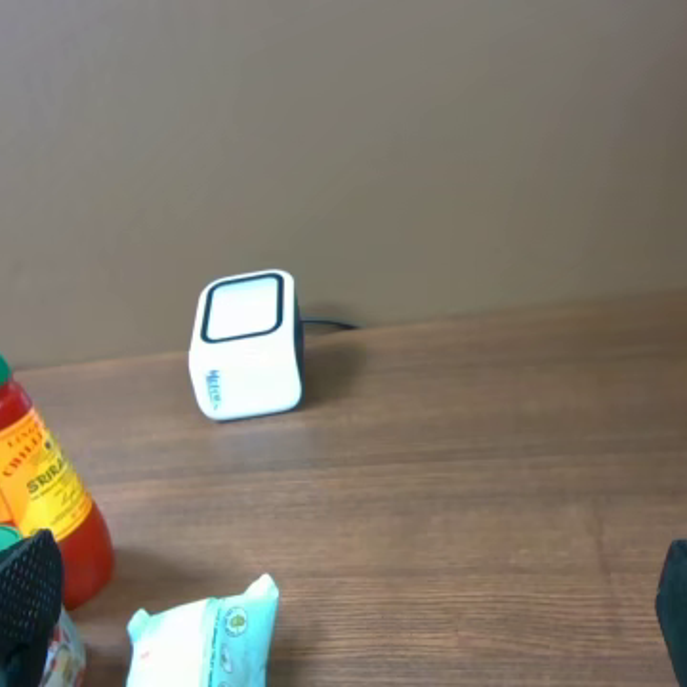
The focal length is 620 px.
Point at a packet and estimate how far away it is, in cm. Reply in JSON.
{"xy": [199, 642], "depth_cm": 27.0}
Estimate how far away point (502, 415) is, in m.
0.458
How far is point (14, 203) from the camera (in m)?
0.623
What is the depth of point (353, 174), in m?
0.570
